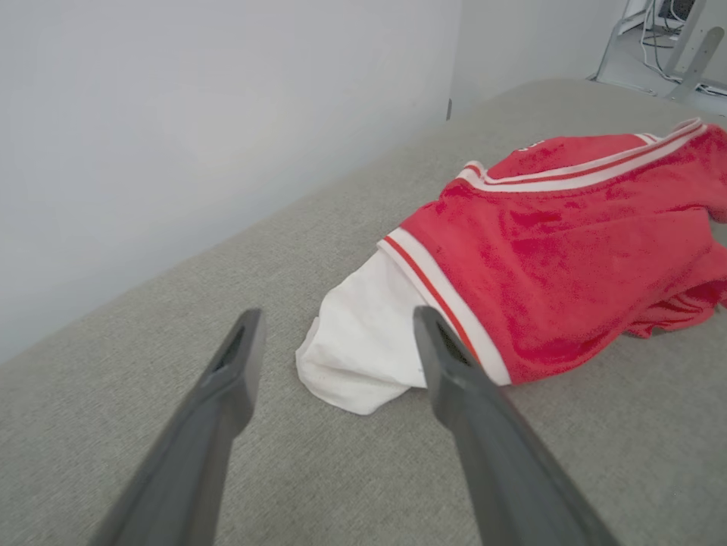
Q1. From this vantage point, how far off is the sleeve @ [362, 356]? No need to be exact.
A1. 20 centimetres

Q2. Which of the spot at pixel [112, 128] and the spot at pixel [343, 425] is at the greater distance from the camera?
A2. the spot at pixel [112, 128]

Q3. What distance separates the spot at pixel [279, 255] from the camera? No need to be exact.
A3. 31 centimetres

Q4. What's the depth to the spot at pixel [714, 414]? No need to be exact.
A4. 22 centimetres

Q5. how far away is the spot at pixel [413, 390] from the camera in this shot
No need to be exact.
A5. 22 centimetres

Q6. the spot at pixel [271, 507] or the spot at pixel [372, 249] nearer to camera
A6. the spot at pixel [271, 507]

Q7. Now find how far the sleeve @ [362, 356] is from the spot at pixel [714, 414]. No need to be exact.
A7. 20 centimetres

